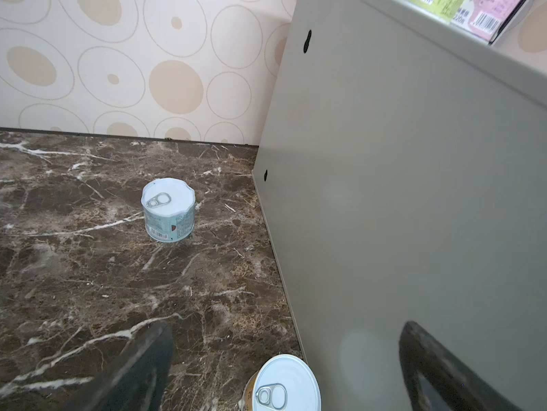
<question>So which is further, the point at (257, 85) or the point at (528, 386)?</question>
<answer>The point at (257, 85) is further.</answer>
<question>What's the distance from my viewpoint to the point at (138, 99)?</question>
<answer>Its depth is about 0.495 metres.</answer>
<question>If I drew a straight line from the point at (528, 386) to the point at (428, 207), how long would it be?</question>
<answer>Approximately 0.097 metres.</answer>
